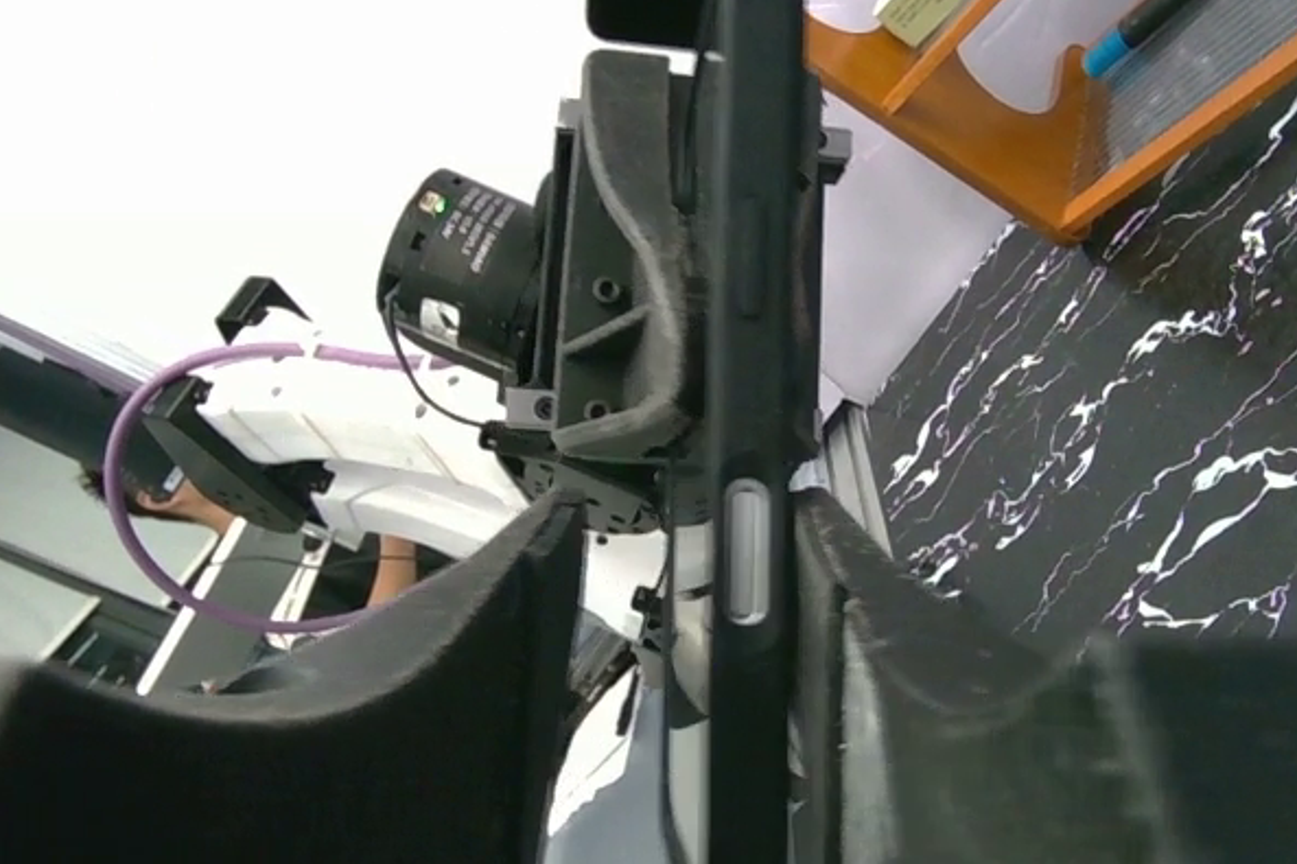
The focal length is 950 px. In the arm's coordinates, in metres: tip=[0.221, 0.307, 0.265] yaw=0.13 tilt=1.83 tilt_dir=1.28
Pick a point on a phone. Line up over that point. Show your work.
Phone: pixel (727, 591)
Spot straight below the gripper: (701, 515)
Gap right in the image ~ 0.004 m
Gap up in the image ~ -0.025 m
Image right, in the arm's axes = (cos(yaw), sin(yaw)) = (cos(0.13), sin(0.13)) = (0.992, 0.130)
Image up, in the arm's axes = (-sin(yaw), cos(yaw)) = (-0.130, 0.992)
Move = gap right * image right + gap up * image up = 0.004 * (0.992, 0.130) + (-0.025) * (-0.130, 0.992) = (0.007, -0.024) m
Goal = tip + move = (0.221, 0.307) + (0.007, -0.024) = (0.228, 0.283) m
Distance to move = sqrt(0.007**2 + (-0.024)**2) = 0.025 m
Lined up already (within 0.02 m)? 0.025 >= 0.02, so no
